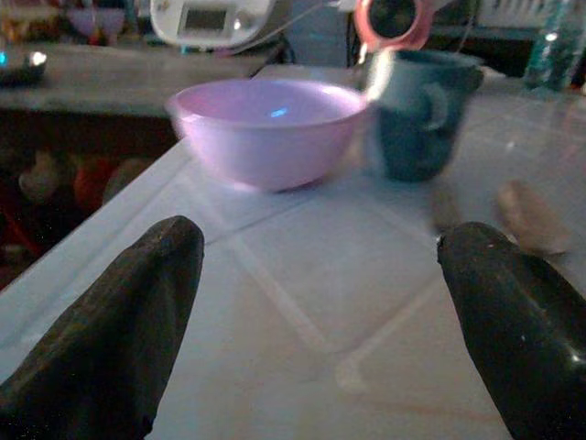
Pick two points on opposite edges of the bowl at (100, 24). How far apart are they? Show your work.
Real size ≈ 12.8 cm
Endpoints: (71, 24), (123, 24)
Size in the image = 123 - 71 = 52 px
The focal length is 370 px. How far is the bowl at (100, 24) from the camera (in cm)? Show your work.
Depth = focal length * real size / size in the image = 370 * 12.8 / 52 = 91.1 cm
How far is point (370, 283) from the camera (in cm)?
18.1
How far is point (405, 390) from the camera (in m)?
0.13
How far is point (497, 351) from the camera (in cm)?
7.3
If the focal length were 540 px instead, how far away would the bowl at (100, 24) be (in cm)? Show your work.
Depth = focal length * real size / size in the image = 540 * 12.8 / 52 = 132.9 cm
